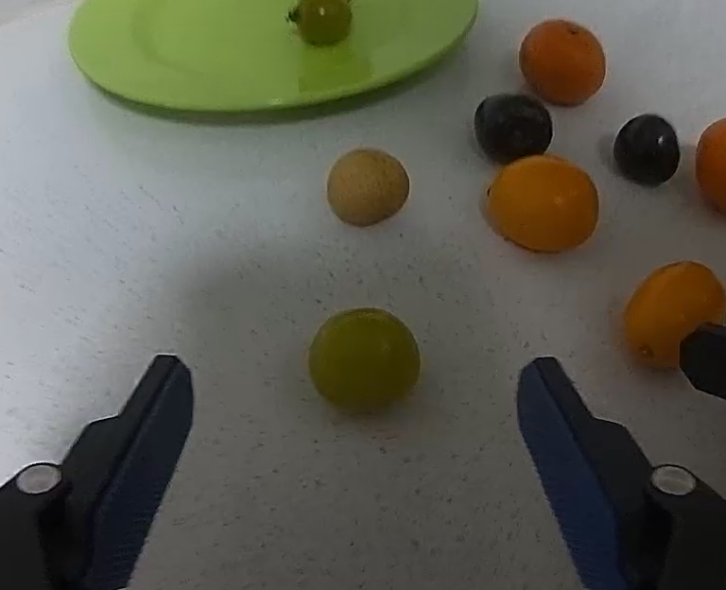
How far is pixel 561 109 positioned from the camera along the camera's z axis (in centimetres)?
24.3

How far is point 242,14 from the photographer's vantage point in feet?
0.92

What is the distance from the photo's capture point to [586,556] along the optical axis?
0.08m

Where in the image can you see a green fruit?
(363, 358)

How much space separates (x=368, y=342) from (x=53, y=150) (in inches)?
6.89

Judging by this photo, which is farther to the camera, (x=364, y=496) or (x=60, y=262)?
(x=60, y=262)

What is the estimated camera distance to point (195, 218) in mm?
201

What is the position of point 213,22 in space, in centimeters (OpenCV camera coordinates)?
(-8.1, -14.4, 27.8)

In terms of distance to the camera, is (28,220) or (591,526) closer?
(591,526)

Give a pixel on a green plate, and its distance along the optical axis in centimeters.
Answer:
[192,45], 26.2 centimeters

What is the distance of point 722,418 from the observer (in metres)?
0.15

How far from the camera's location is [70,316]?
0.17 m

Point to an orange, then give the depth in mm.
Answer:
(673, 312), 150 mm

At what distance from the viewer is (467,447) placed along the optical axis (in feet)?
0.50

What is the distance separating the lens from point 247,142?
0.23 meters

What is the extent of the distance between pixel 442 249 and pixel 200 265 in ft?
0.27

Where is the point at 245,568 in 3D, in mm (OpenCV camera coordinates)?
(-29, 70, 133)

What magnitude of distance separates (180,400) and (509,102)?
16.3cm

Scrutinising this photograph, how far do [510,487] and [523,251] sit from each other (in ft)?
0.27

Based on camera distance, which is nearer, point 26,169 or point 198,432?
point 198,432
